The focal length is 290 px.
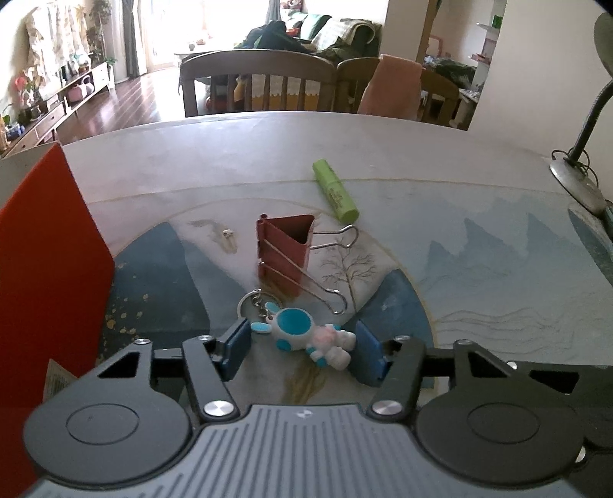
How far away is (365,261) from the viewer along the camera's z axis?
0.22 m

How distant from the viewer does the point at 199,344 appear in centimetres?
10.3

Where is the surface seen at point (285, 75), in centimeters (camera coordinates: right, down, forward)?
(-5.3, -51.8, 70.9)

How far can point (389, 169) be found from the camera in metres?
0.31

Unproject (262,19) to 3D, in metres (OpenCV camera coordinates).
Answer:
(-0.629, -3.559, 3.220)

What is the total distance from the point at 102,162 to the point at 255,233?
0.815 ft

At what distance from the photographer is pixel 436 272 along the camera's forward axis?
21.6cm

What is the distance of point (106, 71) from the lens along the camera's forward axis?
2629 mm

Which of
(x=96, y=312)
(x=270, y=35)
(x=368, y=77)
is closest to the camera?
(x=96, y=312)

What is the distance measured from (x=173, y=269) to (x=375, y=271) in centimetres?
14.9

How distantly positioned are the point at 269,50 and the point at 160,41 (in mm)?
4244

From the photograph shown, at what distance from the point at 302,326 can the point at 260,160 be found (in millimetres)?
205

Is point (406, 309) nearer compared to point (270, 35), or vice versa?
point (406, 309)

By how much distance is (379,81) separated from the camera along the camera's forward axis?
76.7cm

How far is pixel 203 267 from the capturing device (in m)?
0.20

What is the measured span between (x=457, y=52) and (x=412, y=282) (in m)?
5.12

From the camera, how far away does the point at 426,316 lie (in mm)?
188

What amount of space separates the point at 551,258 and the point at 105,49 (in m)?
4.89

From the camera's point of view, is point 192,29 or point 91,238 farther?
point 192,29

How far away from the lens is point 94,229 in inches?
6.23

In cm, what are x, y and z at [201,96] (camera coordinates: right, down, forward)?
(-100.9, -157.3, 240.0)

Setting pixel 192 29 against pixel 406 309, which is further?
pixel 192 29

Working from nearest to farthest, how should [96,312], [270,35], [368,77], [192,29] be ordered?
1. [96,312]
2. [368,77]
3. [270,35]
4. [192,29]
